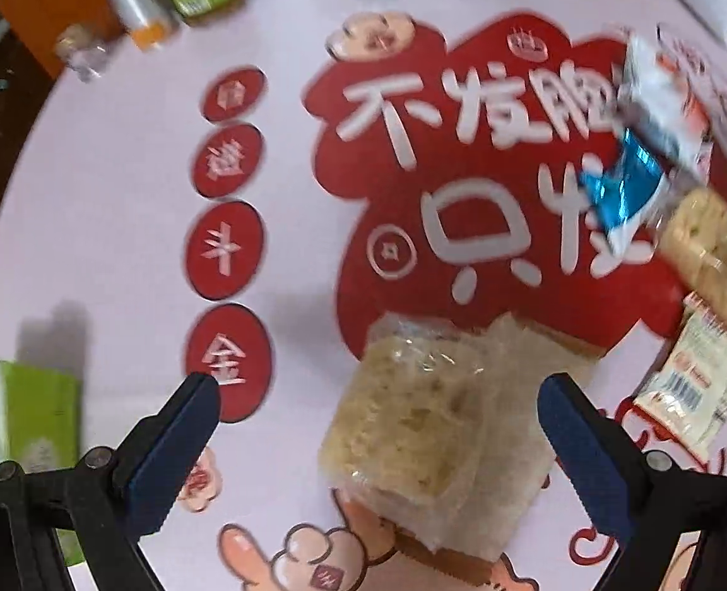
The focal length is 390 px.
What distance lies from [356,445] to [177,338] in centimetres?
12.4

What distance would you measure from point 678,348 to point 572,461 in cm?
13.4

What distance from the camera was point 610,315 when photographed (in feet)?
0.586

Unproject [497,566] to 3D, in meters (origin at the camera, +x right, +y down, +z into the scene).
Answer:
(0.064, 0.136, 0.150)

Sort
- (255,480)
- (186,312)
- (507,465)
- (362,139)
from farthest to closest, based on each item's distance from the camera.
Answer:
(362,139), (186,312), (255,480), (507,465)

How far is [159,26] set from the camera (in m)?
0.284

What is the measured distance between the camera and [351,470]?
144 mm

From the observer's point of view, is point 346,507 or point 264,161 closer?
point 346,507

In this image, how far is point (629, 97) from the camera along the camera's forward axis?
0.557 feet

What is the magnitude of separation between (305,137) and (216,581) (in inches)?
10.84

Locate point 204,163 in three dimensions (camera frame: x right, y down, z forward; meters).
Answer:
(-0.110, -0.089, 0.240)

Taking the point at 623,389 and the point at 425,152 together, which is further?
the point at 425,152

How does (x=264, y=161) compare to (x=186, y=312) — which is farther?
(x=264, y=161)

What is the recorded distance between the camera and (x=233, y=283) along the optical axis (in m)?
0.210

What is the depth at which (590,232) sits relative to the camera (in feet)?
0.635

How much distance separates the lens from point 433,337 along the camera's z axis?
0.158 m

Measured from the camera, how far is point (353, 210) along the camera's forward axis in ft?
0.704

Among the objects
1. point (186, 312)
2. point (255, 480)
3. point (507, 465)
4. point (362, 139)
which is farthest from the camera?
point (362, 139)

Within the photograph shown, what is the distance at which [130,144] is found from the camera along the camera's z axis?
0.260 m

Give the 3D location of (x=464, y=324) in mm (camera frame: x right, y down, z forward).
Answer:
(50, 15, 188)

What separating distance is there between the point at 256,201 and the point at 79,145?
0.745ft

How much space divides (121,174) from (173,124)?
5.7 cm

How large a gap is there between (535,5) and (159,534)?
0.502m
